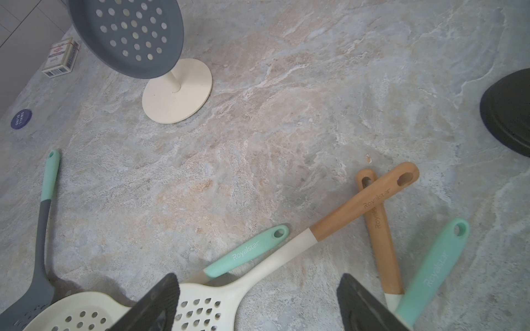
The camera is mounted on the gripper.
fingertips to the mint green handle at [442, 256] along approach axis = 6.6 centimeters
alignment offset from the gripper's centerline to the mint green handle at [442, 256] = 17.8 centimeters right, 5.7 centimeters down
